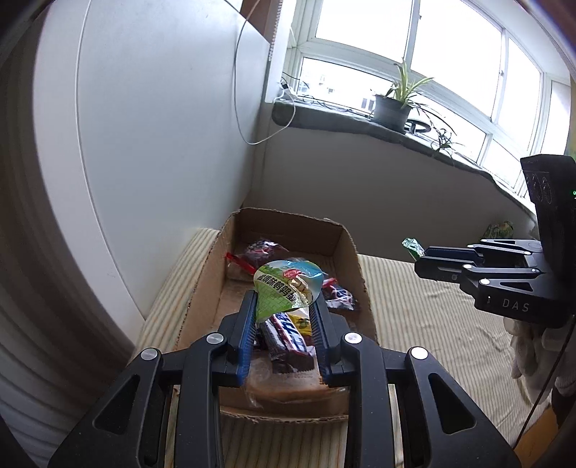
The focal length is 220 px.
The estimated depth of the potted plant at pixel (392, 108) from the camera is 601 millimeters.
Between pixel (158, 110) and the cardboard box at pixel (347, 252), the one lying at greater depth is the cardboard box at pixel (347, 252).
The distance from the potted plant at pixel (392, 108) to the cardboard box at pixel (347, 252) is 632 millimeters.
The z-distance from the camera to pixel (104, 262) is 142 millimeters.
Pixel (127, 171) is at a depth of 158 millimeters.
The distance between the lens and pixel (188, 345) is 165 millimeters.
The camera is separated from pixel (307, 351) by 163 millimeters.
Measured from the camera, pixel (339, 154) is 665 millimeters away.
